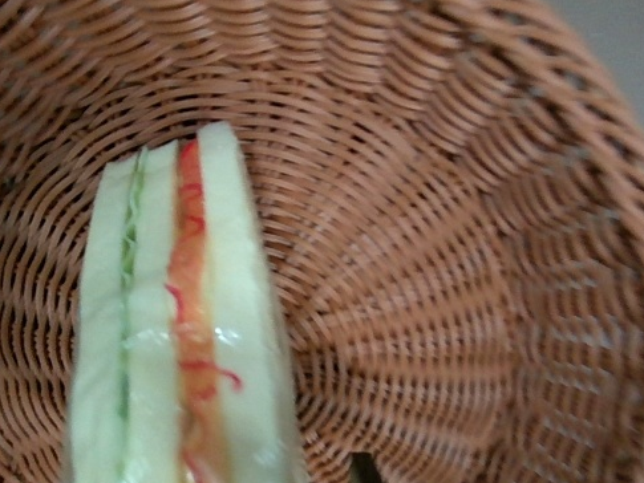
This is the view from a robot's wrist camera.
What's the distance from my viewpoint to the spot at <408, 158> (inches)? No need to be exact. 8 inches.
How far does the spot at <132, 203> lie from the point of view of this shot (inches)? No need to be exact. 6 inches.
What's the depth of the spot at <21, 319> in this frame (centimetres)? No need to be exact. 20 centimetres.
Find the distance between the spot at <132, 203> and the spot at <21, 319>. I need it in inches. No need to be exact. 3 inches.
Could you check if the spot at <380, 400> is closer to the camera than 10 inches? Yes.
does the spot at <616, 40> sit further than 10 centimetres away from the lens Yes.
